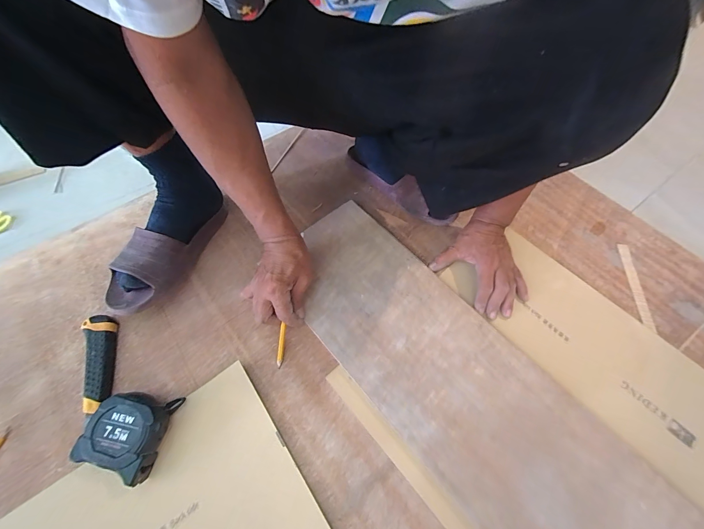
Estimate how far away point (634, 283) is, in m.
0.487
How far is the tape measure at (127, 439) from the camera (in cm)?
36.3
